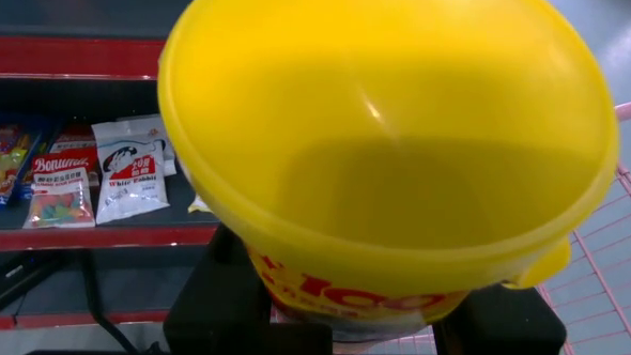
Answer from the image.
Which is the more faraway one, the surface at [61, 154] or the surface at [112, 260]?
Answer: The surface at [112, 260] is further away.
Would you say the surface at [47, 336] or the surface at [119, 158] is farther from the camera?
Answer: The surface at [47, 336] is further away.
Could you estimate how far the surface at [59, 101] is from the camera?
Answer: It's 78.6 cm away.
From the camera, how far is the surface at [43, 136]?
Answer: 75.9 cm.
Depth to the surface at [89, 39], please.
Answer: 34.9 cm or so.
